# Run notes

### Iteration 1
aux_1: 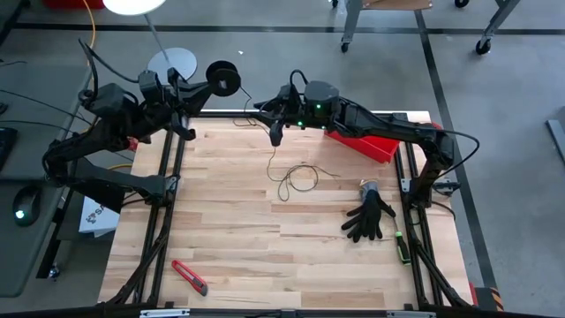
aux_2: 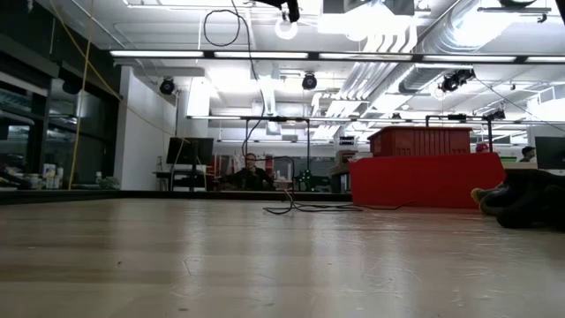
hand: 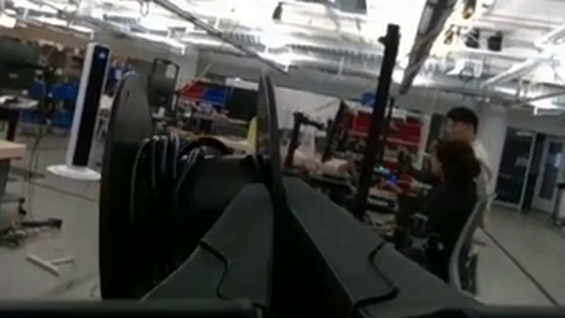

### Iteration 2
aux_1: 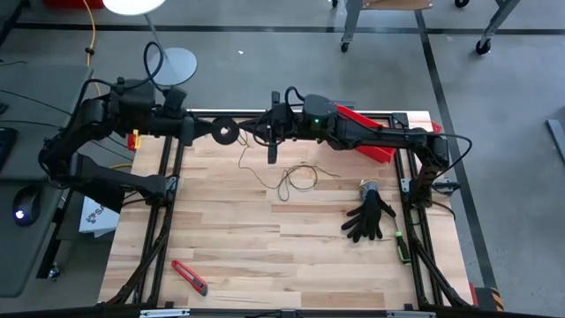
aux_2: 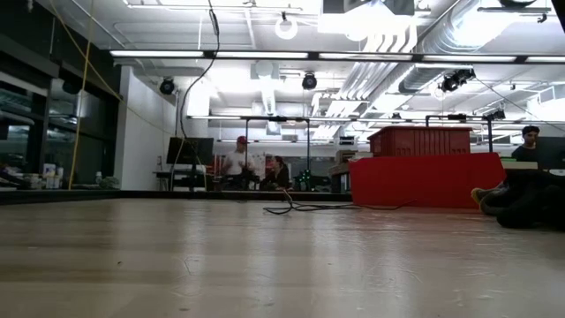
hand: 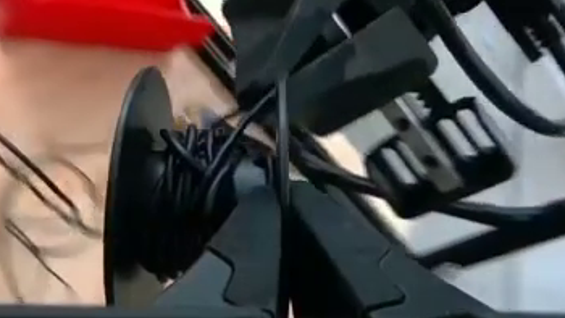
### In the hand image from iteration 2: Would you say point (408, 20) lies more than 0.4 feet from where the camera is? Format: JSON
{"value": true}

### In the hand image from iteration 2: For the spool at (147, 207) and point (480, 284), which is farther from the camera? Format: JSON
{"value": "point (480, 284)"}

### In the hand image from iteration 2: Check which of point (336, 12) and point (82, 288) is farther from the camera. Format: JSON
{"value": "point (82, 288)"}

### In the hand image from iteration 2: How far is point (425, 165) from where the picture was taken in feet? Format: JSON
{"value_ft": 0.7}

